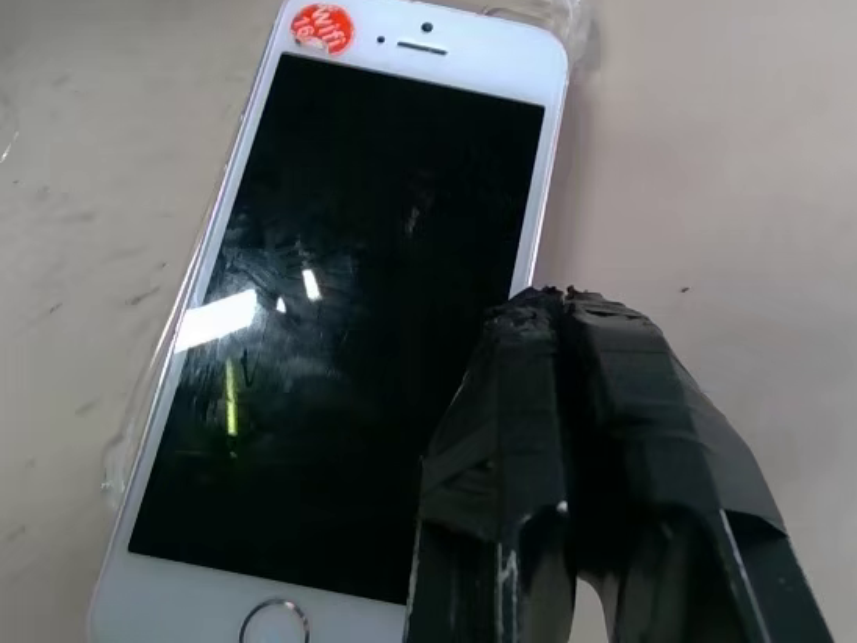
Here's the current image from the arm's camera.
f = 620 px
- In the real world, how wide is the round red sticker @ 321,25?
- 0.011 metres
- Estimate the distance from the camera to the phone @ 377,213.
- 0.108 metres
